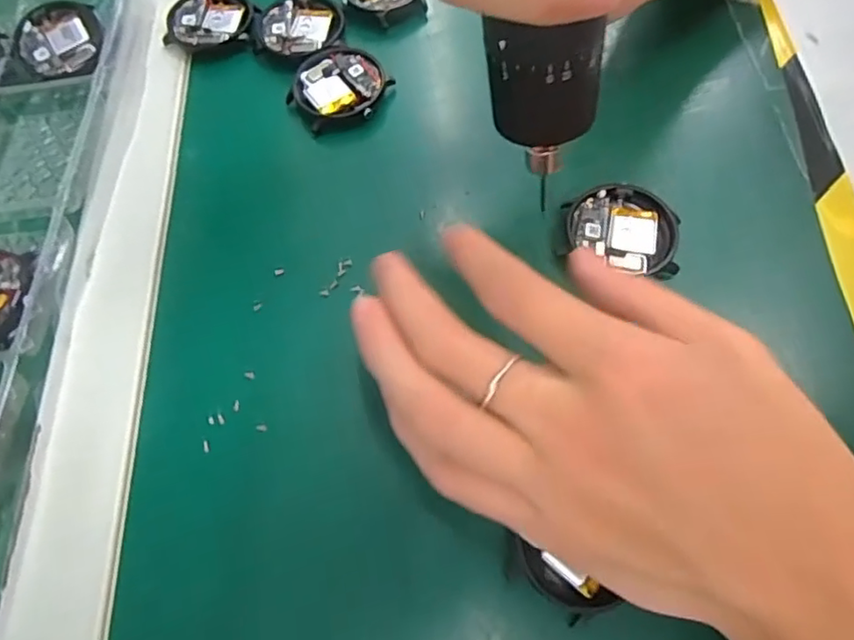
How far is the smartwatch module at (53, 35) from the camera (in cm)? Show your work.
Opposite edges: (13, 40), (103, 40)
Physical span ≈ 4.7 cm
Span in pixels = 103 - 13 = 90 px
Focal length ≈ 580 px
Depth = focal length · physical span / span in pixels = 580 · 4.7 / 90 = 30.3 cm
